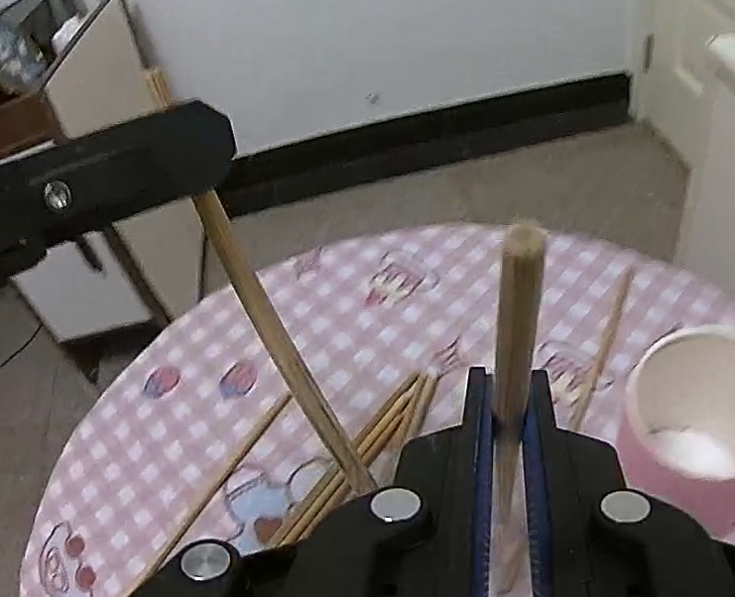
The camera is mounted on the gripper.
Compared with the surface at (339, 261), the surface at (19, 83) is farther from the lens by 425 mm.
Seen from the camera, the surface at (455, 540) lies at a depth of 78 mm.
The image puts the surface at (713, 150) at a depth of 553 mm.
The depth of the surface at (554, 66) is 1648 mm.
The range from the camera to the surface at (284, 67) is 1578 mm.
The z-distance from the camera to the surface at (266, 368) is 440 mm.
